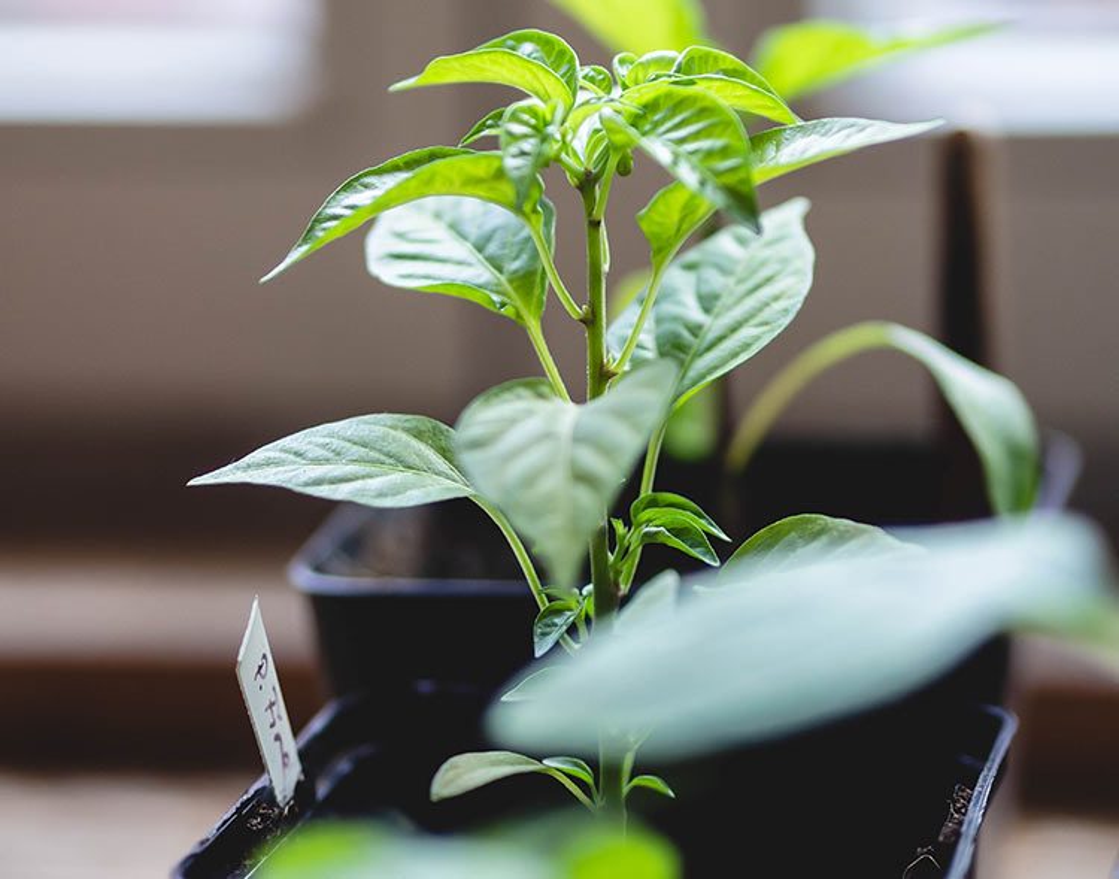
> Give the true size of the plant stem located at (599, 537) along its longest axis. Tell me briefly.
Maybe 11.4 centimetres.
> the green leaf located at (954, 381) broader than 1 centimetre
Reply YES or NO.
YES.
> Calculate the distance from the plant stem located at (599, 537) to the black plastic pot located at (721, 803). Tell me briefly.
roughly 11.2 centimetres
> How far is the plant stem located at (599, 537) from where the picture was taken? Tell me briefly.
37.4 centimetres or so.
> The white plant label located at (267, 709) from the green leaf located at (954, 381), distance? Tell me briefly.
About 15.6 centimetres, straight-line.
